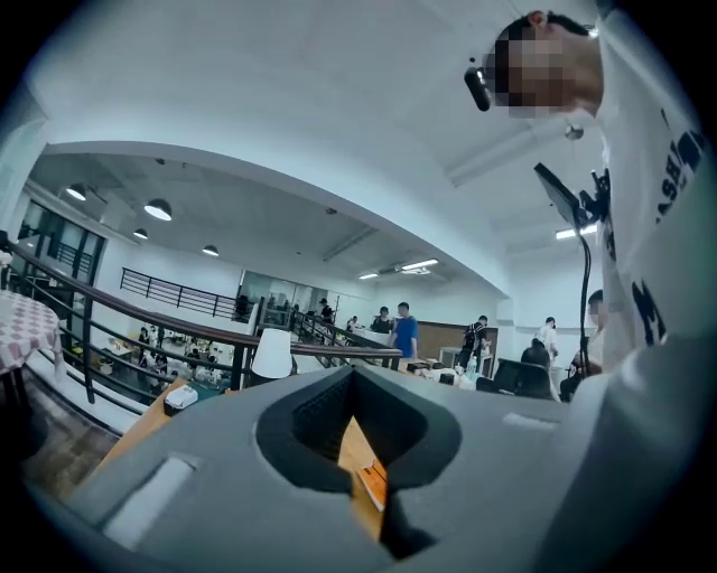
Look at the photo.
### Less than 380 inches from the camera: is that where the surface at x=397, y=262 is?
yes

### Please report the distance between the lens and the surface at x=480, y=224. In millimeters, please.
2573

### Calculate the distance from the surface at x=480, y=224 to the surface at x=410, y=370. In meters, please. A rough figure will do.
2.77

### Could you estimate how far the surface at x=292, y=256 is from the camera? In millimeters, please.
5665

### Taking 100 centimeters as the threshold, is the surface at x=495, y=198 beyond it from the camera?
yes

